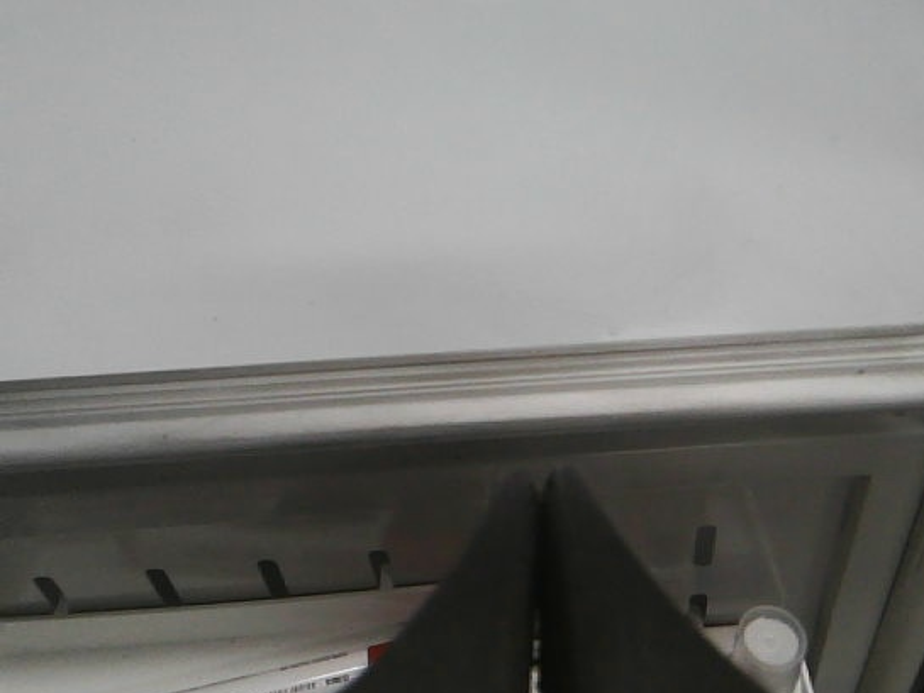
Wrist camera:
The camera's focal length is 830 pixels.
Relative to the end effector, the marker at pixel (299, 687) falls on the left.
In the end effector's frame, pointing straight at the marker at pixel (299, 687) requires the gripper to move down.
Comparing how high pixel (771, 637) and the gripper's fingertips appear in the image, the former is lower.
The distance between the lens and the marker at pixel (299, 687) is 301 mm.
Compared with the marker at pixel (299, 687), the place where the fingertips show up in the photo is higher.
